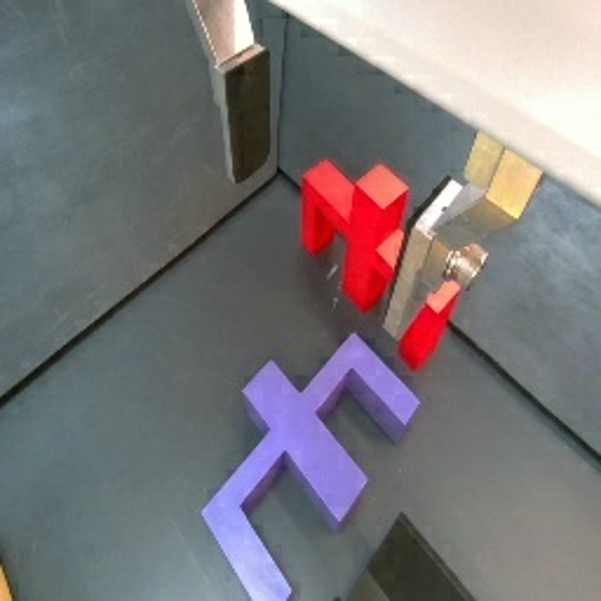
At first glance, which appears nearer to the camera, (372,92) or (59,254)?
(59,254)

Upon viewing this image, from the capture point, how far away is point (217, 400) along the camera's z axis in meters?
0.312

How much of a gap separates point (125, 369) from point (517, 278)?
0.346m

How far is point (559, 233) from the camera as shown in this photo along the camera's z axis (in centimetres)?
29.7

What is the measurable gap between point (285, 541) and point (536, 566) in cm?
17.6

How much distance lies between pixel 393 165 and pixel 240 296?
0.183m

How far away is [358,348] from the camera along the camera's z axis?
0.987 ft

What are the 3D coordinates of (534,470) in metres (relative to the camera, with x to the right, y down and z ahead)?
(0.188, 0.098, 0.285)

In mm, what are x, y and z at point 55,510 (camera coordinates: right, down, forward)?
(-177, 116, 271)

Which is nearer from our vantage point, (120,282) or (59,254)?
(59,254)

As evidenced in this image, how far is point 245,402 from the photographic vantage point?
0.966ft

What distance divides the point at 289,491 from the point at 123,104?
11.81 inches

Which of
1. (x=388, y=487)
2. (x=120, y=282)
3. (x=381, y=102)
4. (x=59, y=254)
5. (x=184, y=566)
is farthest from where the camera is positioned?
(x=381, y=102)

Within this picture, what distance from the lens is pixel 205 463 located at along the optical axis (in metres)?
0.287

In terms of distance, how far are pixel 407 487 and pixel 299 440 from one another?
0.090 meters

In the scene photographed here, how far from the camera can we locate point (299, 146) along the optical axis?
42.7cm

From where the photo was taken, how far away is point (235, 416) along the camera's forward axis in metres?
0.305

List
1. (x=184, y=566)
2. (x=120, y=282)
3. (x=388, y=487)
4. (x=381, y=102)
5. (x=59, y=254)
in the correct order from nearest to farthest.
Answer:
(x=184, y=566) < (x=388, y=487) < (x=59, y=254) < (x=120, y=282) < (x=381, y=102)

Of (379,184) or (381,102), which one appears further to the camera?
(381,102)

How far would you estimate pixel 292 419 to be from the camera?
0.895 ft

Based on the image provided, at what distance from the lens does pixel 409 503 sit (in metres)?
0.274

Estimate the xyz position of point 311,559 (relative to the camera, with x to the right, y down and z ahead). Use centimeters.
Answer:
(1.2, 13.5, 25.7)
